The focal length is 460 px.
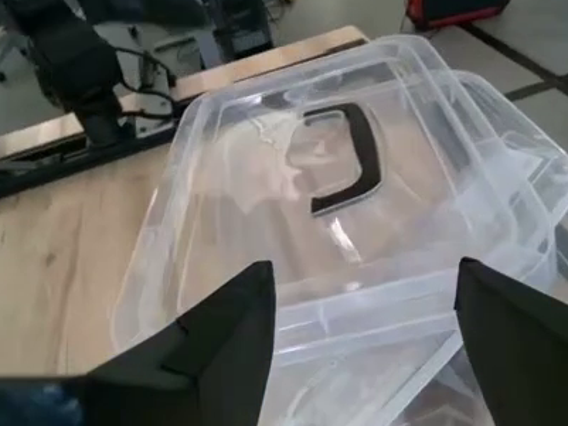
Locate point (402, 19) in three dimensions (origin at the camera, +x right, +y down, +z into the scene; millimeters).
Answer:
(661, -1076, 2484)

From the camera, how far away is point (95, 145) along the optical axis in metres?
0.620

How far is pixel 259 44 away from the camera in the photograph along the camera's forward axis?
7.942ft

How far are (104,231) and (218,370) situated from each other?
1.626ft

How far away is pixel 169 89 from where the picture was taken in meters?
0.686

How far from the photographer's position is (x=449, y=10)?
2.210m

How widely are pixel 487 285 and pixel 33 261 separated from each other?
1.732 ft

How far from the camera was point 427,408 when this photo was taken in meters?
0.288

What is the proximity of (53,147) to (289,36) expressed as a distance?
2.218 m

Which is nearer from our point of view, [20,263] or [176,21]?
[176,21]

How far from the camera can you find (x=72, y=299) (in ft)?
1.504

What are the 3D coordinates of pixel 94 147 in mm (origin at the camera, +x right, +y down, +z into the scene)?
(-245, -85, 620)

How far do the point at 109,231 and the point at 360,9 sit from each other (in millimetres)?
2606

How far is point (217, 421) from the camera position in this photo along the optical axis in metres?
0.067

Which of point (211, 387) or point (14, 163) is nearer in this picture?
point (211, 387)

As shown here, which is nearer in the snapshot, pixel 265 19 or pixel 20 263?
pixel 20 263

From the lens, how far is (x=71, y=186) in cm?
61.0
